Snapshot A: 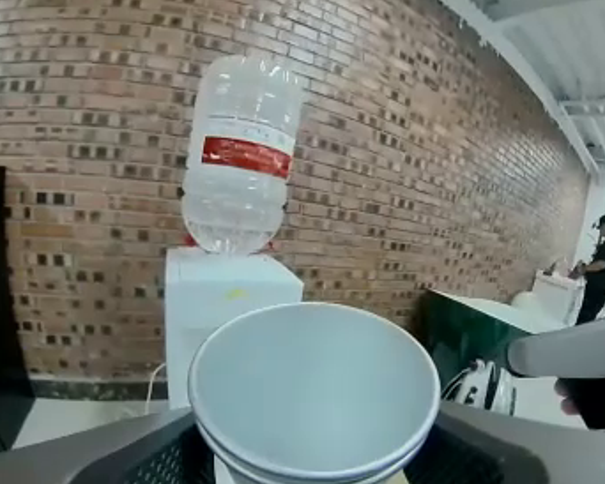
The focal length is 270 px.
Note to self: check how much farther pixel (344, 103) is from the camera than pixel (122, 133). about 30.8 centimeters
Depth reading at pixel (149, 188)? about 90.1 centimeters
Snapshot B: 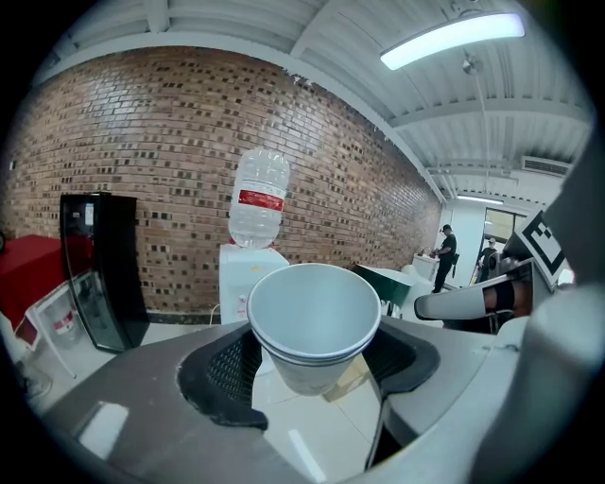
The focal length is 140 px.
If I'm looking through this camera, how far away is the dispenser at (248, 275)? about 53.2 centimeters
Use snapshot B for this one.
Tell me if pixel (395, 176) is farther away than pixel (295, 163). yep
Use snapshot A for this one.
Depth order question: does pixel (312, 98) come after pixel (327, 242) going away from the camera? nope
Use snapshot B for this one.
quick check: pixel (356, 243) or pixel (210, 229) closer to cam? pixel (210, 229)
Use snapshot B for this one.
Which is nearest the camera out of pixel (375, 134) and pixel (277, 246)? pixel (277, 246)
